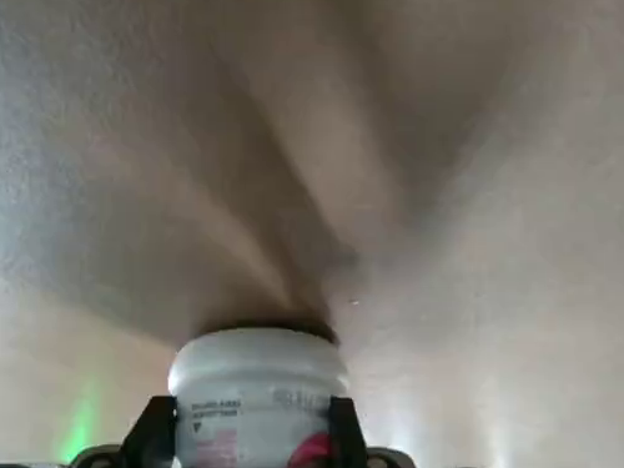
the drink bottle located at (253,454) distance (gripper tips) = 0.03 m
